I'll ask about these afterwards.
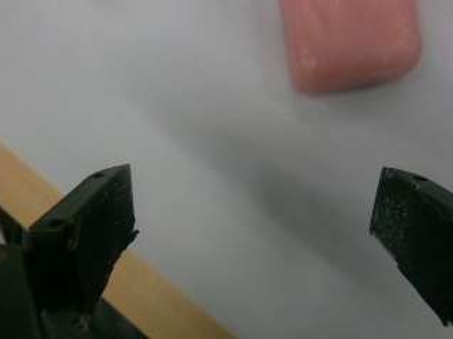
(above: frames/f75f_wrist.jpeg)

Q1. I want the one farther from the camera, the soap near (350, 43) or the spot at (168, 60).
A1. The spot at (168, 60).

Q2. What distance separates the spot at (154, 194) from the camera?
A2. 6.9 in.

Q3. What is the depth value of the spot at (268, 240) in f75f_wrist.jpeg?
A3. 6.5 in.

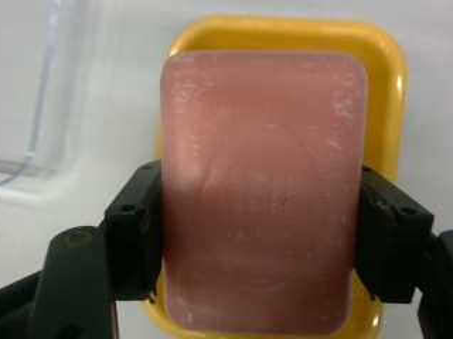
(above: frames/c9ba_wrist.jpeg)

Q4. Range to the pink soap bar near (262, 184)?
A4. 2.7 in.

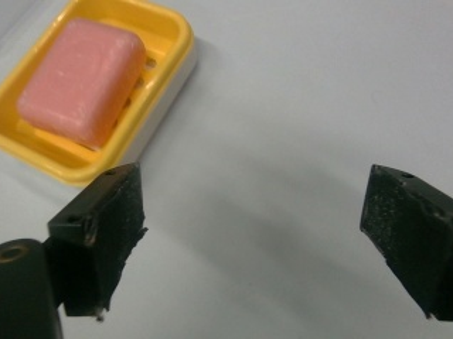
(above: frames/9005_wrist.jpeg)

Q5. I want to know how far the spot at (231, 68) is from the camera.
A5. 9.0 in.

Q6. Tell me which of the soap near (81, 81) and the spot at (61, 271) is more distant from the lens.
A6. The soap near (81, 81).

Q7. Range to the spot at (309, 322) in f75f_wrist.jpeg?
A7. 6.4 in.

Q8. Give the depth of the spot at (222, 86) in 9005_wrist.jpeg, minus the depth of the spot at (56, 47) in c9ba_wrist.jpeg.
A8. 2.1 in.

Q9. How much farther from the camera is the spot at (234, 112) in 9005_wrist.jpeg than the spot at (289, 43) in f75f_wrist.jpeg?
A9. 3.1 in.

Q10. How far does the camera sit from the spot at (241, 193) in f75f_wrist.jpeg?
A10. 6.6 in.

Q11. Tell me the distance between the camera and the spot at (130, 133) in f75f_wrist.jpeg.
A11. 6.9 in.

